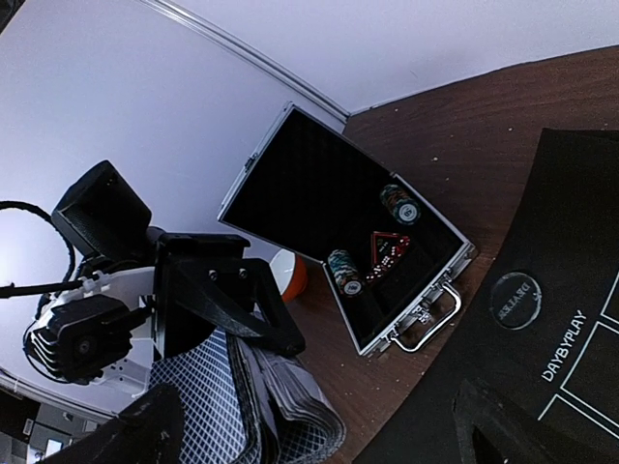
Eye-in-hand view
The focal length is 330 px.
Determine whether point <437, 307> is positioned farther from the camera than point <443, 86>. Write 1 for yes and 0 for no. 0
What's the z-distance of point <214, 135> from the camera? About 74.5 centimeters.
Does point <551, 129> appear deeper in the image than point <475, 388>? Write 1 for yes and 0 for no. 1
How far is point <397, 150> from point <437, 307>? About 32.8 centimeters.
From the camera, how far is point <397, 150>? About 59.9 centimeters.
